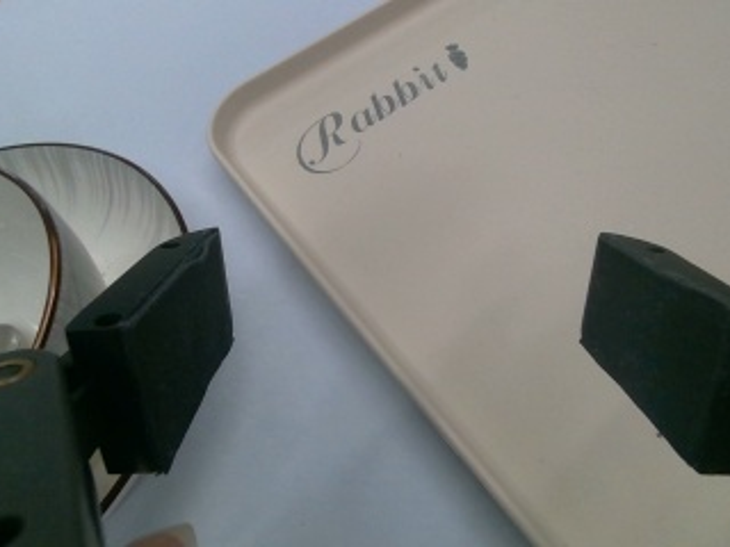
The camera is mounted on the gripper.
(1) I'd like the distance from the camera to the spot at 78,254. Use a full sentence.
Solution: The range from the camera to the spot at 78,254 is 13.1 centimetres.
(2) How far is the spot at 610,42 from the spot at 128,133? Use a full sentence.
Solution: The actual distance between the spot at 610,42 and the spot at 128,133 is close to 24.0 centimetres.
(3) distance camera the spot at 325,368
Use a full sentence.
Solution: The spot at 325,368 sits 17.1 centimetres from the camera.
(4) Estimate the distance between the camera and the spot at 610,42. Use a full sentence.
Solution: The distance from the camera to the spot at 610,42 comes out to 23.2 centimetres.
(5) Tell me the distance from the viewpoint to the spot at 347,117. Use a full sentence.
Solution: The depth of the spot at 347,117 is 23.0 centimetres.
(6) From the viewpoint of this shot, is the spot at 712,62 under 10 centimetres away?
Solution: No
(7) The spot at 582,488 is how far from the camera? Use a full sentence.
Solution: The spot at 582,488 sits 13.9 centimetres from the camera.
